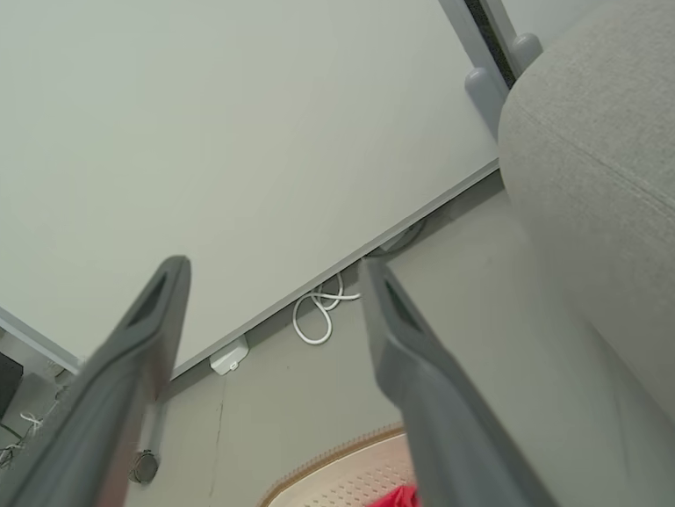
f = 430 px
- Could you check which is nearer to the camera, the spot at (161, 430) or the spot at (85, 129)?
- The spot at (85, 129)
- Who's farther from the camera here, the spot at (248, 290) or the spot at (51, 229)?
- The spot at (248, 290)
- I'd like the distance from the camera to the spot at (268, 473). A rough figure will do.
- ~723 mm
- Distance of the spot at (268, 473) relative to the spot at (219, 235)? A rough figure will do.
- ~426 mm
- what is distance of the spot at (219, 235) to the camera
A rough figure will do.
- ~784 mm
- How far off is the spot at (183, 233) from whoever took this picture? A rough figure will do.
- ~769 mm
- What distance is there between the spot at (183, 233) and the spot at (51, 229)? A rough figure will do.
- ~239 mm
